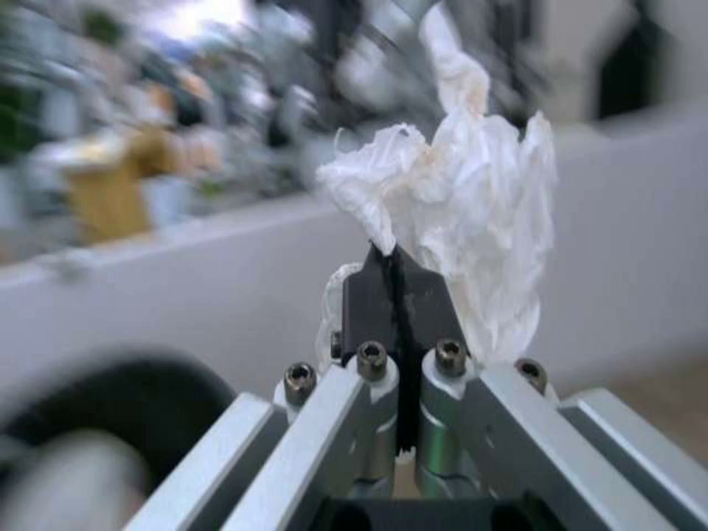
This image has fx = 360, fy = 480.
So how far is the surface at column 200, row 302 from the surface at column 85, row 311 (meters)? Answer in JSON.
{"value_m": 0.178}
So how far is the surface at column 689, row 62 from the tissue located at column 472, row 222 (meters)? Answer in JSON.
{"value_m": 1.388}
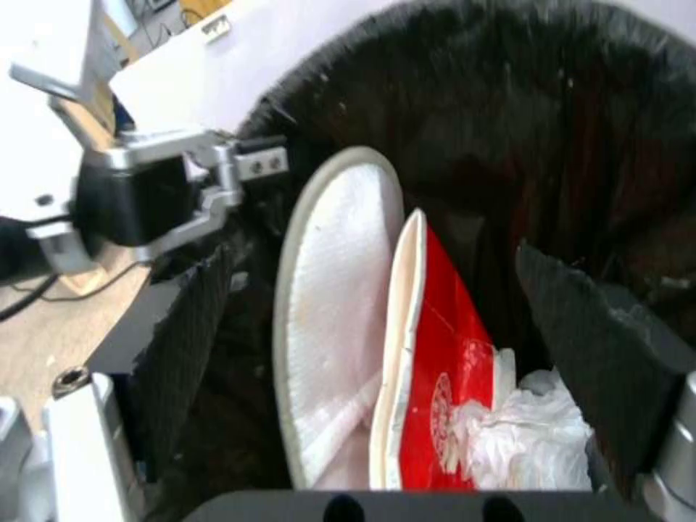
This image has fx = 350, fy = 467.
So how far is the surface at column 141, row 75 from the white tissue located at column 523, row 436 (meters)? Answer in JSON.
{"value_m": 0.635}
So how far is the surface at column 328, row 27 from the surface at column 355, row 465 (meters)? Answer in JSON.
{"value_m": 0.437}
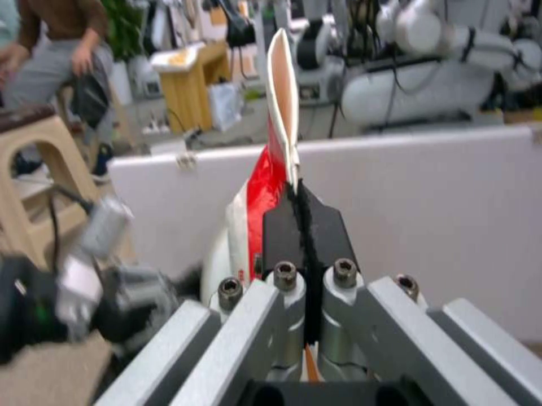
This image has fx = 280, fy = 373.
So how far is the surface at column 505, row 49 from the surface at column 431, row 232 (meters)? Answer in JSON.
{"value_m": 0.568}
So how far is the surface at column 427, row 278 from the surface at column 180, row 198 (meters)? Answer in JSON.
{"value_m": 0.584}
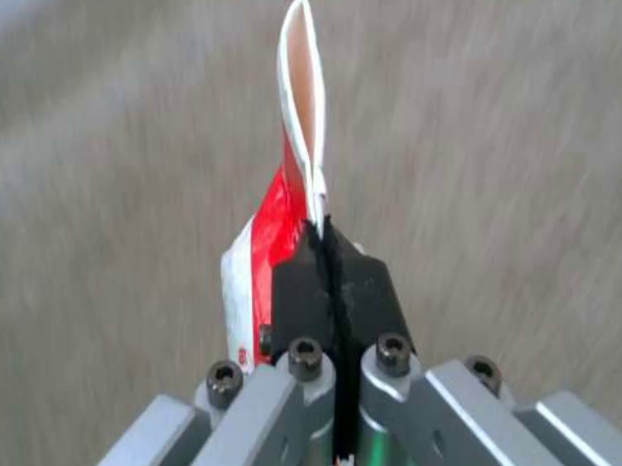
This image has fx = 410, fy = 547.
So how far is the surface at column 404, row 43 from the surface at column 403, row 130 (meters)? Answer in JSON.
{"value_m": 0.084}
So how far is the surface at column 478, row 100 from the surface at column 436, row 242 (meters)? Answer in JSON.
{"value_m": 0.116}
